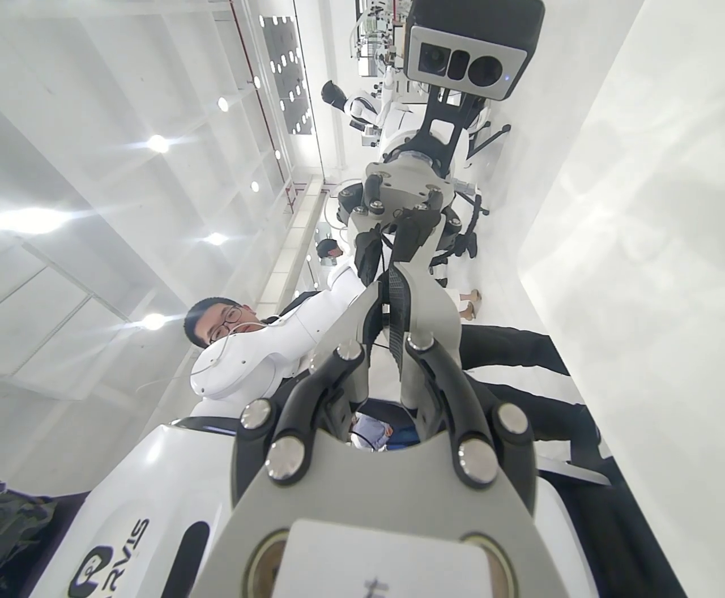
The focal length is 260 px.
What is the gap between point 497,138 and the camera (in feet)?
6.93

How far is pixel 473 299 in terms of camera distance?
8.374ft

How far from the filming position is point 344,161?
645.9cm

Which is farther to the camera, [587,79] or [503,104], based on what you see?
[503,104]

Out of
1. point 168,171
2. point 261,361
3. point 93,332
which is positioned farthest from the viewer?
point 168,171

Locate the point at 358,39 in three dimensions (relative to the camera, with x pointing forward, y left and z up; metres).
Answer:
(4.894, 0.493, 4.649)

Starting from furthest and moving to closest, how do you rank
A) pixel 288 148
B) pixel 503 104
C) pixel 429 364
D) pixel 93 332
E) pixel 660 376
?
pixel 288 148 → pixel 93 332 → pixel 503 104 → pixel 660 376 → pixel 429 364

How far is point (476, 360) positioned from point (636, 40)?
2.677ft

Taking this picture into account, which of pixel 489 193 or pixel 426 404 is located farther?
pixel 489 193

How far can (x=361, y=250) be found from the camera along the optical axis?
5.94 inches

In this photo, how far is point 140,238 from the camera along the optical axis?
11.289 ft

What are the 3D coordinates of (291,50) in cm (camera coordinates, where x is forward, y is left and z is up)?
(533.2, 196.0, 484.9)

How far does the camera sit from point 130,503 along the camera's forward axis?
27.1cm

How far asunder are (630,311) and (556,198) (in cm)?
21.2

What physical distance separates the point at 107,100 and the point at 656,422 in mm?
5114

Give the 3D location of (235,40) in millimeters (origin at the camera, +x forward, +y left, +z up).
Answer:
(4870, 2872, 4616)

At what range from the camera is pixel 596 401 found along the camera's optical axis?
1.077 feet

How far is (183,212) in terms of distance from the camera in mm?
4000

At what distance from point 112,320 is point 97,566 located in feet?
14.30

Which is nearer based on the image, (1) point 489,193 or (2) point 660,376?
(2) point 660,376

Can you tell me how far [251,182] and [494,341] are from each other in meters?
5.95

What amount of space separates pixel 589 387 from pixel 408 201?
1.197 feet

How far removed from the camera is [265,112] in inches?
225.55
